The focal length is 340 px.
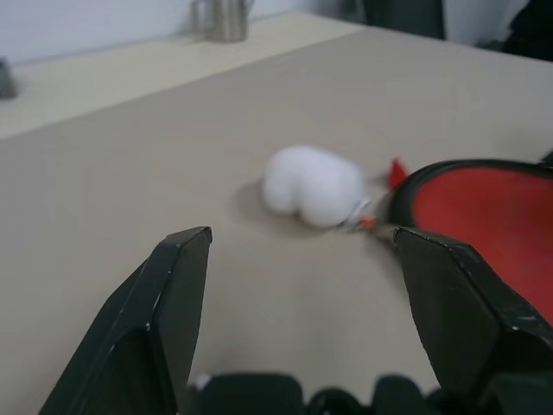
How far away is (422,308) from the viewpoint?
0.08 m

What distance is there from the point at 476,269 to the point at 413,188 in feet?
0.62

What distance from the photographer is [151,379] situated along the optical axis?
6.2 cm

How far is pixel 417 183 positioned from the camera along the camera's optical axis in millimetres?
252

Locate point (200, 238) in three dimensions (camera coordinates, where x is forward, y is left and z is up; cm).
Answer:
(8.9, 2.0, -0.8)

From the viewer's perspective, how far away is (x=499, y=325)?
0.194ft

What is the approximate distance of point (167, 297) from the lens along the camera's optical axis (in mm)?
64

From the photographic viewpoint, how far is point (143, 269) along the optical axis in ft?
0.23

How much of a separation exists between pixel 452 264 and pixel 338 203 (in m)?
0.15

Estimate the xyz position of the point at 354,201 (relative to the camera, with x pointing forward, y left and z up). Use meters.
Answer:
(0.235, -0.054, 0.006)

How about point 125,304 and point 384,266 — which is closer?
point 125,304

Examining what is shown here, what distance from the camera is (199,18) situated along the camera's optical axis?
61.8 centimetres

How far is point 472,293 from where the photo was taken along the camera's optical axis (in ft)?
0.21

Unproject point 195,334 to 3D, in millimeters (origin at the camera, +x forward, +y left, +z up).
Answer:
(79, 19, -29)

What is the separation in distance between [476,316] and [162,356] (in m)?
0.06

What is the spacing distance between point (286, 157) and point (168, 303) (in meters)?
0.18

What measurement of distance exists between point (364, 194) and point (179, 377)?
20.1 centimetres

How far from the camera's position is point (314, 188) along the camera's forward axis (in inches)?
8.86

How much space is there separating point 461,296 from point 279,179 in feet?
0.57

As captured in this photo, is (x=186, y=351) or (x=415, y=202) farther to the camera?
(x=415, y=202)

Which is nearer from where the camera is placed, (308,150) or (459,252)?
(459,252)
